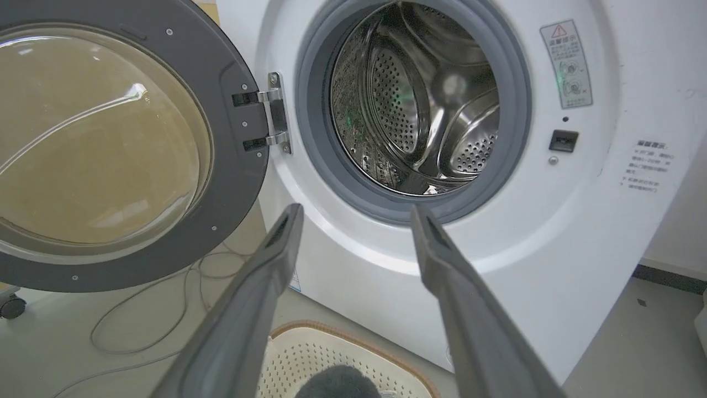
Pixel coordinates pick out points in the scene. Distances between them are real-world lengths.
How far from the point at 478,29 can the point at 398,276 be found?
365 millimetres

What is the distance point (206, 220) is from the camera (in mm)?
461

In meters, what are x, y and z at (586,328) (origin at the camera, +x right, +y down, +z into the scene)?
(0.290, 0.164, 0.323)

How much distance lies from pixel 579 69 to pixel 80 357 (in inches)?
40.55

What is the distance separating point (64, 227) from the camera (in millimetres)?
362

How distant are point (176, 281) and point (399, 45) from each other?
3.008ft

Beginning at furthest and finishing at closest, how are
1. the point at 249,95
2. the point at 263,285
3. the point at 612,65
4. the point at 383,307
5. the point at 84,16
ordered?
1. the point at 383,307
2. the point at 249,95
3. the point at 84,16
4. the point at 612,65
5. the point at 263,285

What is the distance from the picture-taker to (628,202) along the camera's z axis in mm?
248

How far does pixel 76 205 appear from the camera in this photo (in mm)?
362

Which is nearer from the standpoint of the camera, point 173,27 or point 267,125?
point 173,27

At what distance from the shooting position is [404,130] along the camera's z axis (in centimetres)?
75.8

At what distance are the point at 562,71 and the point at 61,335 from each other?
1.11m

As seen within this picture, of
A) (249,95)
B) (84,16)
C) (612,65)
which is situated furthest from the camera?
(249,95)

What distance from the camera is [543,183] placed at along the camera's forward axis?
0.30m

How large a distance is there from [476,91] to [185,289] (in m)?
0.94

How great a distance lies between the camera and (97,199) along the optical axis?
0.37 m

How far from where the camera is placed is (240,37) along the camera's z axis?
1.422ft

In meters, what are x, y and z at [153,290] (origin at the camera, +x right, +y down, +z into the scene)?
(-0.578, 0.275, 0.773)

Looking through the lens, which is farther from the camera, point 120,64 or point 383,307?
point 383,307

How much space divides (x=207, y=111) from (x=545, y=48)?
1.391 ft

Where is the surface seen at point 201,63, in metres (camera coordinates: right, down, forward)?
(-0.209, -0.184, 0.372)

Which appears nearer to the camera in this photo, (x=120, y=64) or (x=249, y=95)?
(x=120, y=64)

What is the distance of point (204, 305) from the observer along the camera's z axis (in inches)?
28.11
